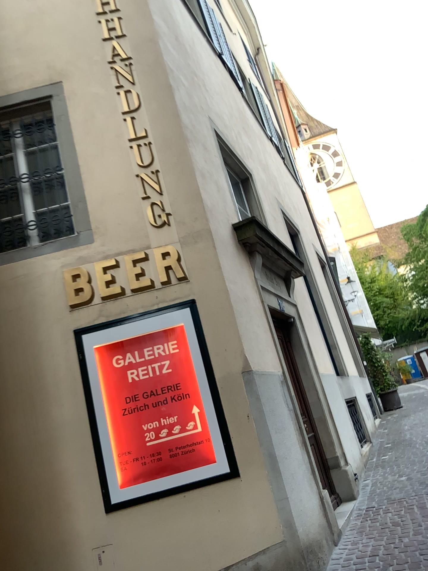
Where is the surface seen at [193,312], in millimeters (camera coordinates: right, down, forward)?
(-176, 238, 4027)

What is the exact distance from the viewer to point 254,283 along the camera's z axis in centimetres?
492

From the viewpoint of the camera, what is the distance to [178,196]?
4.36 m

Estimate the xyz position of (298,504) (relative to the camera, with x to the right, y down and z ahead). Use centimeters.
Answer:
(69, 180, 393)

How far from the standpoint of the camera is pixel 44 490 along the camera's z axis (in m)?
3.68

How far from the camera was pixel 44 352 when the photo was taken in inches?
157

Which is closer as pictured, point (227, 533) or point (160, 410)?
point (227, 533)

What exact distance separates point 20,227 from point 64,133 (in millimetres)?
997

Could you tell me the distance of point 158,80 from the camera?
489 centimetres

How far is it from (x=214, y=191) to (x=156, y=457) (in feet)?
8.56

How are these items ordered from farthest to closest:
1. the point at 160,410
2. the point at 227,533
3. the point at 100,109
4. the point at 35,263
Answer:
the point at 100,109
the point at 35,263
the point at 160,410
the point at 227,533

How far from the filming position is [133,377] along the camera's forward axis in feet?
13.1

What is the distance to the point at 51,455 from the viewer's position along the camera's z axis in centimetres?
375

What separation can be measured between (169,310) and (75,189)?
1.47 metres

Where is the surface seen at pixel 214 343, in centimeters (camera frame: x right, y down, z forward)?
(-1, 49, 395)

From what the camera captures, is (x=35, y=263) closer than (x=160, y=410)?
No

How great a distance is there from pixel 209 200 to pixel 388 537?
3432 millimetres

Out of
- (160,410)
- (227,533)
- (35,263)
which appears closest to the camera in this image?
(227,533)

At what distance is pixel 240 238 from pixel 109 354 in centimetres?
179

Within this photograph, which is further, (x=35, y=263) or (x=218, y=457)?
(x=35, y=263)

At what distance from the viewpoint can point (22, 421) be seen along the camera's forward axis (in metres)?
3.84

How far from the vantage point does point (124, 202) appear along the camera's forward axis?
4.37 metres

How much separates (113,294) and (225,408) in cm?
134
